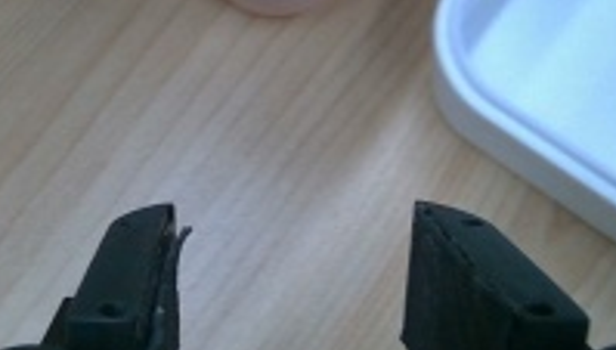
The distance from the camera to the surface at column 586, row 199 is 17 cm.
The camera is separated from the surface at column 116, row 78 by 19 cm.
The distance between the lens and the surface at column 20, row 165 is 18 cm.
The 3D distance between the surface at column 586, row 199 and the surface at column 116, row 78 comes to 13 cm.
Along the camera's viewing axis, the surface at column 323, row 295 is 18 cm out.
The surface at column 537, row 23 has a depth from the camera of 20 cm.
